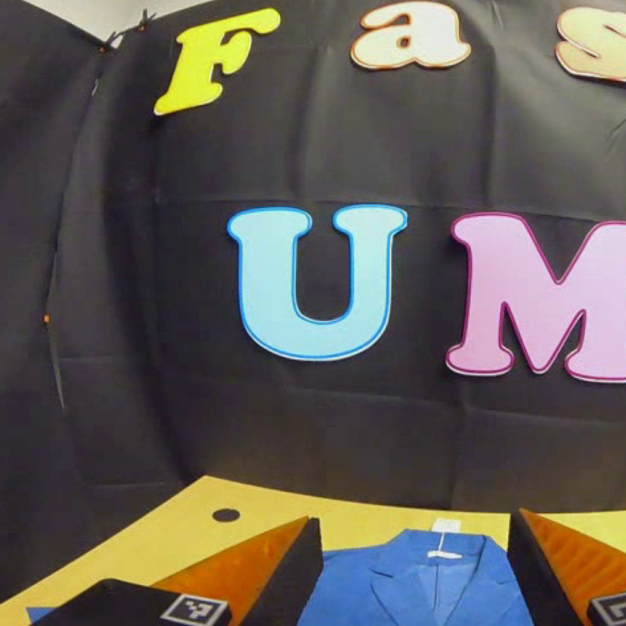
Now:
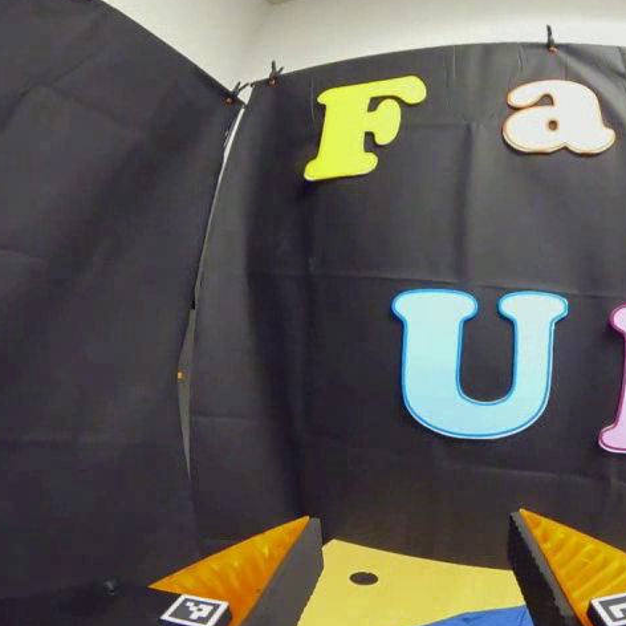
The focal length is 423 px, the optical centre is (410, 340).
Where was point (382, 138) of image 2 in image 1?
[230, 68]
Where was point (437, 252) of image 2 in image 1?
[273, 171]
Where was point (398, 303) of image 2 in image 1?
[233, 223]
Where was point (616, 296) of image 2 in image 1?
[459, 207]
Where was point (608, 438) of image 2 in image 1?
[455, 358]
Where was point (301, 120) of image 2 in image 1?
[160, 60]
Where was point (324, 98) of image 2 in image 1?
[183, 37]
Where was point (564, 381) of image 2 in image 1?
[406, 297]
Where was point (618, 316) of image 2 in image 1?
[460, 226]
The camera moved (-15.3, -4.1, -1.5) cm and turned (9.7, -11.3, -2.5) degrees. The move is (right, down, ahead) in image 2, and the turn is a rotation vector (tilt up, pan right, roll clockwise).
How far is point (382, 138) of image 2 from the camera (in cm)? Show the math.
Match in image 1: (230, 68)
Lens distortion: too large to triangulate
Estimated depth: about 89.4 cm
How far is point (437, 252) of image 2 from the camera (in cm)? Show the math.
Match in image 1: (273, 171)
Lens distortion: too large to triangulate
Estimated depth: about 83.2 cm
